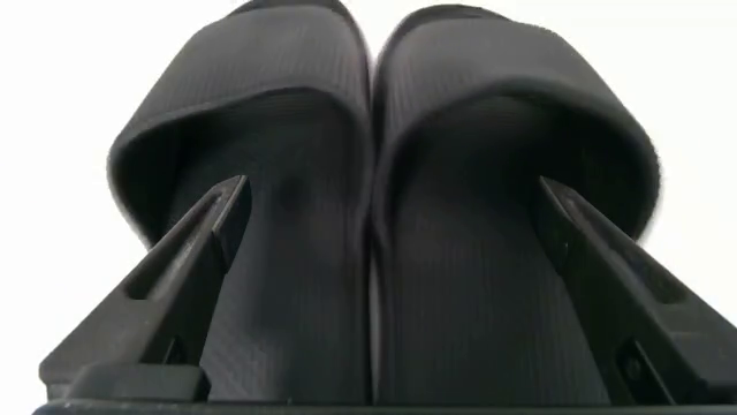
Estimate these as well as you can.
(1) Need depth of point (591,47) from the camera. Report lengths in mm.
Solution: About 227 mm
